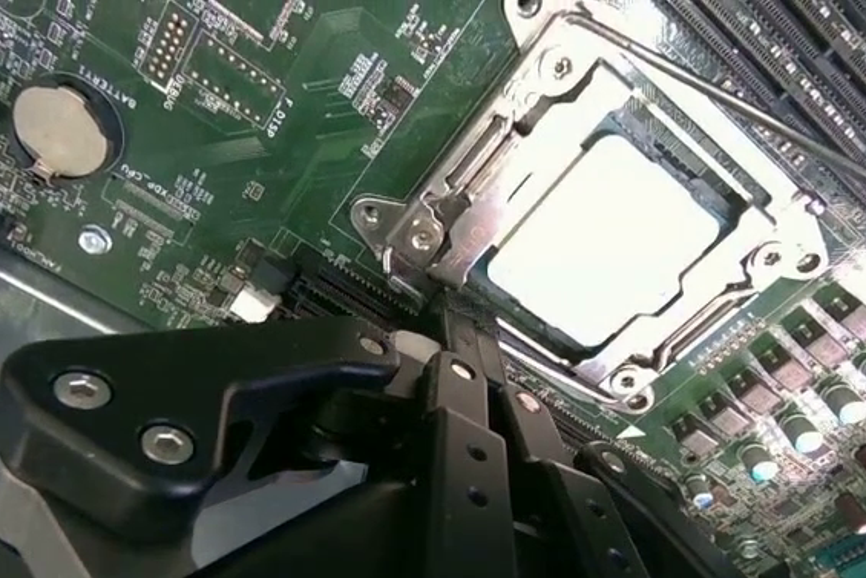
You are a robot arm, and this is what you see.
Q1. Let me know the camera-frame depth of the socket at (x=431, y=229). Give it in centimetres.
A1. Roughly 14.3 centimetres.

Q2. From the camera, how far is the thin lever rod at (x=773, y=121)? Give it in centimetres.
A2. 13.2 centimetres or so.

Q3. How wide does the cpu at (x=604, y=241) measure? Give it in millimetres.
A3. Best guess: 44 millimetres.

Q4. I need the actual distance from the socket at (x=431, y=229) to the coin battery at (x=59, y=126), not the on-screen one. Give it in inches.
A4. Around 3.4 inches, point to point.

